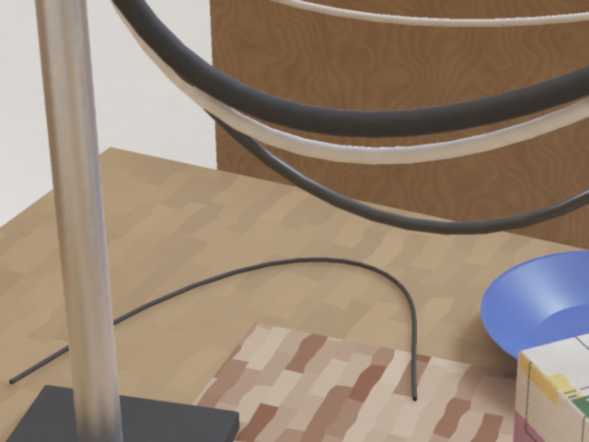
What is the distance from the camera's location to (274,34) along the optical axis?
4.395ft

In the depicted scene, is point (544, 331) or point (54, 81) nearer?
point (54, 81)

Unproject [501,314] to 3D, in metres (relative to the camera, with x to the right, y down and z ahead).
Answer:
(0.126, 0.057, 0.977)

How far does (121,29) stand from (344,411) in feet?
7.898

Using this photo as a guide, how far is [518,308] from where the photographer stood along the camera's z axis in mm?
992

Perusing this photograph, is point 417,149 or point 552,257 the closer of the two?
point 417,149

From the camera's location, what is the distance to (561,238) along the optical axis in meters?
1.299

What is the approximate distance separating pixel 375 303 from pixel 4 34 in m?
2.333

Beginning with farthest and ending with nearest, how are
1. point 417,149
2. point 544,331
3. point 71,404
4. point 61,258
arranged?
1. point 544,331
2. point 71,404
3. point 61,258
4. point 417,149

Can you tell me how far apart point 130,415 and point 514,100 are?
1.037 feet

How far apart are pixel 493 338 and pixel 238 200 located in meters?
0.276

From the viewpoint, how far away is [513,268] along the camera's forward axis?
1013mm

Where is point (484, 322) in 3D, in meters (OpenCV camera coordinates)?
(0.113, 0.061, 0.957)

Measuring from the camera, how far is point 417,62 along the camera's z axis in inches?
50.74

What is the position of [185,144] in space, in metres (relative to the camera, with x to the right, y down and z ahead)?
(-0.188, -0.132, 2.768)

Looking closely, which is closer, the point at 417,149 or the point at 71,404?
the point at 417,149

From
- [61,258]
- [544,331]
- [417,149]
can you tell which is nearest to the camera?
[417,149]

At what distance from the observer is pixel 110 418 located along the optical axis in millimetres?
836

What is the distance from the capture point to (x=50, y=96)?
2.454ft

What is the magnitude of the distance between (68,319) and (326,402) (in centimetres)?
18.6

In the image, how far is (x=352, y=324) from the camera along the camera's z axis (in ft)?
3.291

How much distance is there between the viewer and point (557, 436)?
25.53 inches

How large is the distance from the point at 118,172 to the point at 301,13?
0.749 feet
